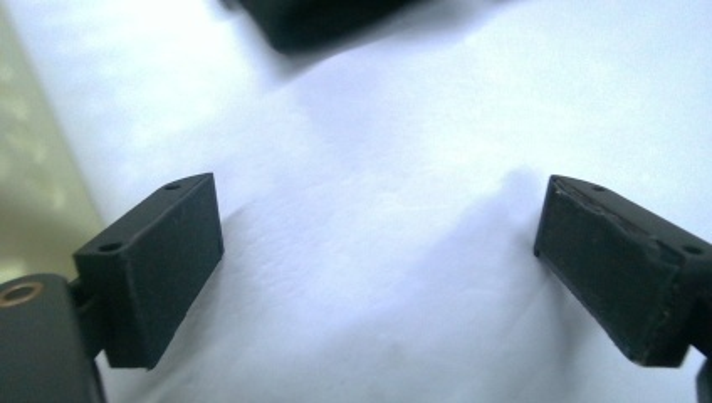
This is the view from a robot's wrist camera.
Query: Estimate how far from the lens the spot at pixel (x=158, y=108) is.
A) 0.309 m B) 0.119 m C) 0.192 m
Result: B) 0.119 m
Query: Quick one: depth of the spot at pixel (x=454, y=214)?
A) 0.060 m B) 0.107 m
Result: B) 0.107 m
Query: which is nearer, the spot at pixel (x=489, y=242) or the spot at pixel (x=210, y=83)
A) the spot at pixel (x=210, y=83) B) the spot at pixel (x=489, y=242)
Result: B) the spot at pixel (x=489, y=242)
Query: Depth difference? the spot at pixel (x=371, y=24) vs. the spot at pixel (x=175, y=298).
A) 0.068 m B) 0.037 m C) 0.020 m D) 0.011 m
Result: A) 0.068 m
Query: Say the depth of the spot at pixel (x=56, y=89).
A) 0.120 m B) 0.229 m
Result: A) 0.120 m
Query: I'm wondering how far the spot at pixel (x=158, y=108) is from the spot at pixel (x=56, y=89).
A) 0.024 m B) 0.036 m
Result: B) 0.036 m
